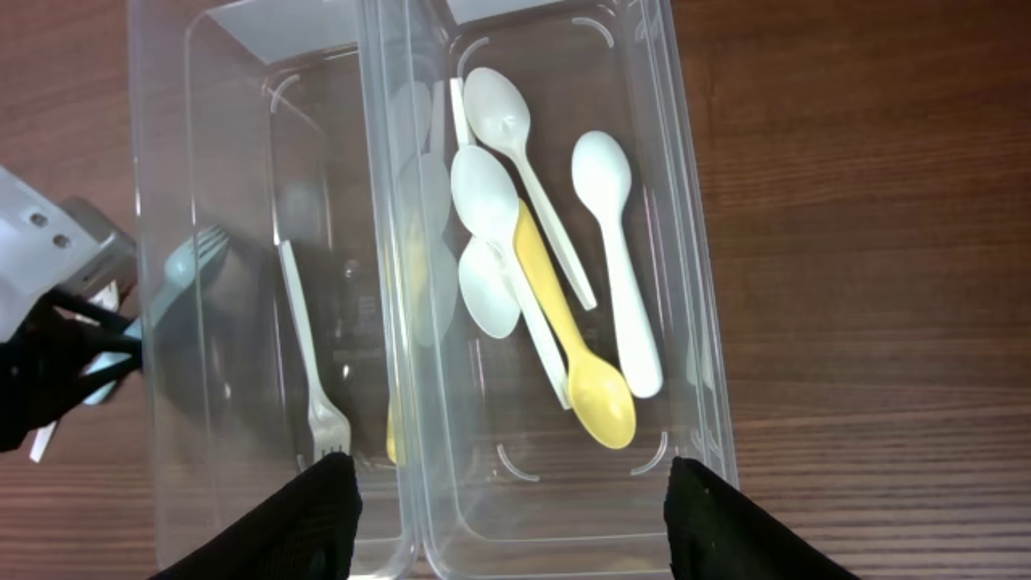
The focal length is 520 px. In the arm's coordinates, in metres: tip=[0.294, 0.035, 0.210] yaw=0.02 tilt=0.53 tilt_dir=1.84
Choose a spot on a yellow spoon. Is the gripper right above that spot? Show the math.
Yellow spoon: pixel (600, 392)
Spot straight below the gripper: (566, 379)
Offset right in the picture ≈ 0.019 m
Offset up in the picture ≈ -0.006 m
Picture right, in the arm's axes = (cos(yaw), sin(yaw)) = (cos(0.02), sin(0.02)) = (1.000, 0.020)
Picture up, in the arm's axes = (-sin(yaw), cos(yaw)) = (-0.020, 1.000)
Move = offset right · picture right + offset up · picture up = 0.019 · (1.000, 0.020) + (-0.006) · (-0.020, 1.000) = (0.019, -0.006) m
New position = tip + move = (0.294, 0.035) + (0.019, -0.006) = (0.313, 0.029) m
Length of the move = √(0.019² + (-0.006)²) = 0.01992 m
Lined up (within 0.02 m)? 0.01992 < 0.02, so yes
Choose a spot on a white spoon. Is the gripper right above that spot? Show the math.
White spoon: pixel (603, 178)
Spot straight below the gripper: (566, 379)
Offset right in the picture ≈ 0.022 m
Offset up in the picture ≈ 0.117 m
Picture right, in the arm's axes = (cos(yaw), sin(yaw)) = (cos(0.02), sin(0.02)) = (1.000, 0.020)
Picture up, in the arm's axes = (-sin(yaw), cos(yaw)) = (-0.020, 1.000)
Move = offset right · picture right + offset up · picture up = 0.022 · (1.000, 0.020) + 0.117 · (-0.020, 1.000) = (0.020, 0.117) m
New position = tip + move = (0.294, 0.035) + (0.020, 0.117) = (0.314, 0.152) m
Length of the move = √(0.020² + 0.117²) = 0.119 m
Lined up (within 0.02 m)? 0.119 ≥ 0.02, so no
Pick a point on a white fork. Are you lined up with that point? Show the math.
White fork: pixel (327, 421)
Spot straight below the gripper: (566, 379)
Offset right in the picture ≈ -0.153 m
Offset up in the picture ≈ -0.030 m
Picture right, in the arm's axes = (cos(yaw), sin(yaw)) = (cos(0.02), sin(0.02)) = (1.000, 0.020)
Picture up, in the arm's axes = (-sin(yaw), cos(yaw)) = (-0.020, 1.000)
Move = offset right · picture right + offset up · picture up = -0.153 · (1.000, 0.020) + (-0.030) · (-0.020, 1.000) = (-0.152, -0.033) m
New position = tip + move = (0.294, 0.035) + (-0.152, -0.033) = (0.142, 0.002) m
Length of the move = √((-0.152)² + (-0.033)²) = 0.156 m
Lined up (within 0.02 m)? 0.156 ≥ 0.02, so no
